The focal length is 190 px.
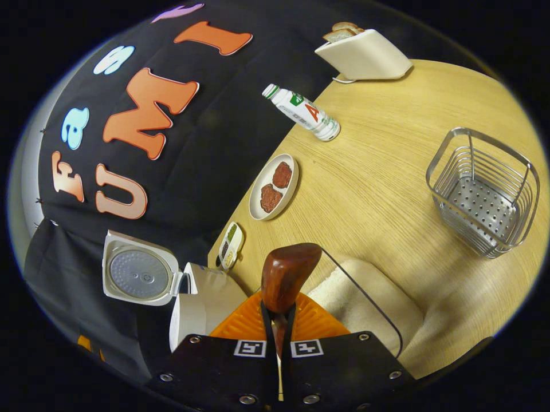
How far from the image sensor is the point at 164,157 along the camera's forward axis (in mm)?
593

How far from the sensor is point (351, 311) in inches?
6.79

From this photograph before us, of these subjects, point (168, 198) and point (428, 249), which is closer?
point (428, 249)

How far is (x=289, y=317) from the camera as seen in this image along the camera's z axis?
0.099m

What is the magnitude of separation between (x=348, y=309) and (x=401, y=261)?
0.301 feet

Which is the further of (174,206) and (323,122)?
(174,206)

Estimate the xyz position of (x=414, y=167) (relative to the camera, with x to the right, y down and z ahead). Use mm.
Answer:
(186, -59, 188)

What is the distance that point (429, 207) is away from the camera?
0.156 meters

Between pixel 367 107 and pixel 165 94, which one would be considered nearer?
pixel 367 107

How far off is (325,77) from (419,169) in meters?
0.621

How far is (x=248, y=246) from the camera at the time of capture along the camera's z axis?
50.6 cm

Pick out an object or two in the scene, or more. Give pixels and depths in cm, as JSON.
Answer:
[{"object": "wooden spoon", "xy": [286, 277], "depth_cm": 9.4}, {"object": "rice container", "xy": [205, 304], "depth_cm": 26.2}]

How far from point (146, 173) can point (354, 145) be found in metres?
0.744

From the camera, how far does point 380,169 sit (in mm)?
239

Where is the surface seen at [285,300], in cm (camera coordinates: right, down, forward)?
(0.6, 6.9, 10.3)

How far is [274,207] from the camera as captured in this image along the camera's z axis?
443mm

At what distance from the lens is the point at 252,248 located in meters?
0.484

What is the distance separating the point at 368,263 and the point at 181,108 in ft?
2.327
